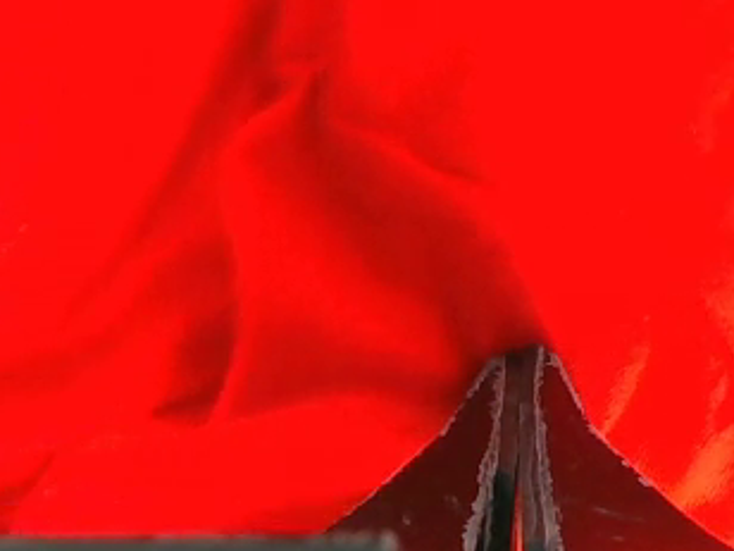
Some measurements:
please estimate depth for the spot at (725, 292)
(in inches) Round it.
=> approx. 6 in
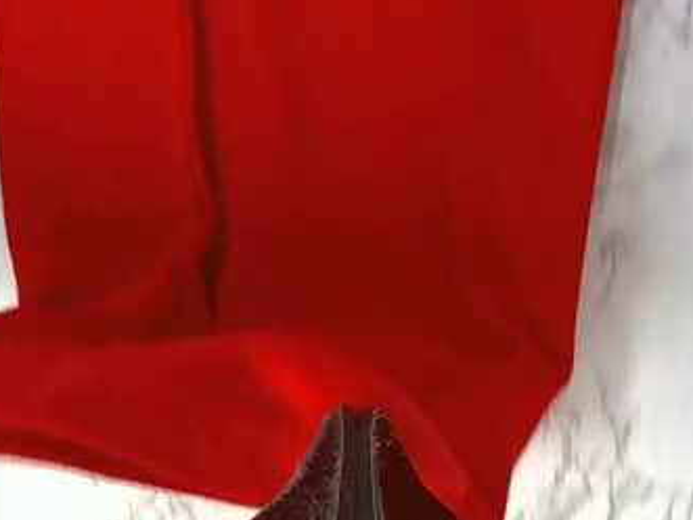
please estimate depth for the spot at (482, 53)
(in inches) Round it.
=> approx. 9 in
